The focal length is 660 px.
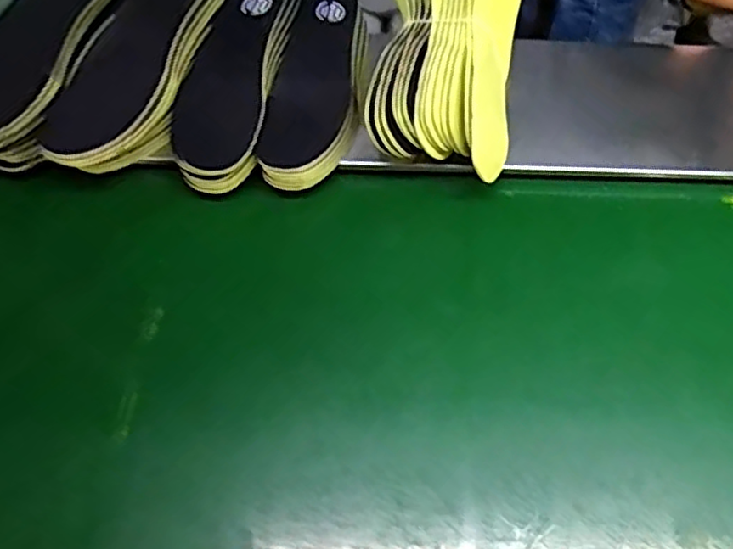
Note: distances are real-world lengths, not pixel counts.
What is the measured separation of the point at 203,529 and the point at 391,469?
6.99 inches

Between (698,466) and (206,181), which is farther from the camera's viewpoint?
(206,181)

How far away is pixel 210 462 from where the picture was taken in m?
0.67

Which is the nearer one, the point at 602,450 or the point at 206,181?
the point at 602,450

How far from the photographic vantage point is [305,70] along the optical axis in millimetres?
837

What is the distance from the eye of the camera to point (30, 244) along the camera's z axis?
2.940ft

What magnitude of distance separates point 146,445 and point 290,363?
0.515ft

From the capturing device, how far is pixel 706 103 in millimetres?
1011

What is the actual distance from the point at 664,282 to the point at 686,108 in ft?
1.52

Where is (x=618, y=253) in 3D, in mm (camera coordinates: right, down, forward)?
(287, -25, 719)

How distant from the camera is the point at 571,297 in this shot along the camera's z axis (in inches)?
27.58

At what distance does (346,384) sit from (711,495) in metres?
0.37

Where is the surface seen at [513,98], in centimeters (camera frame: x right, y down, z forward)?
(23.6, -28.0, 104.0)

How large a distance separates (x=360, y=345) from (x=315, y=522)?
0.19 meters

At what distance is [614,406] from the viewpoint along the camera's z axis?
0.62 metres

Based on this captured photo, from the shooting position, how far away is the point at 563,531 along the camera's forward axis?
57.7 centimetres

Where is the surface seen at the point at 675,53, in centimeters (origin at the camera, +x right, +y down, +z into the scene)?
(47.8, -34.3, 97.3)

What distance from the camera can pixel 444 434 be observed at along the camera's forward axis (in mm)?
639

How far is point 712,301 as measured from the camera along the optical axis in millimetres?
672

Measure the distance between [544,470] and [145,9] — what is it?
711 millimetres

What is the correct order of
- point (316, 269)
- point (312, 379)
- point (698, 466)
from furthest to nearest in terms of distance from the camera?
point (316, 269), point (312, 379), point (698, 466)

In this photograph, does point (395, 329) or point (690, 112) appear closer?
point (395, 329)

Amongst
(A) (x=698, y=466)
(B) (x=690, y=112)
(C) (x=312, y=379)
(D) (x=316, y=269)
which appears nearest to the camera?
(A) (x=698, y=466)
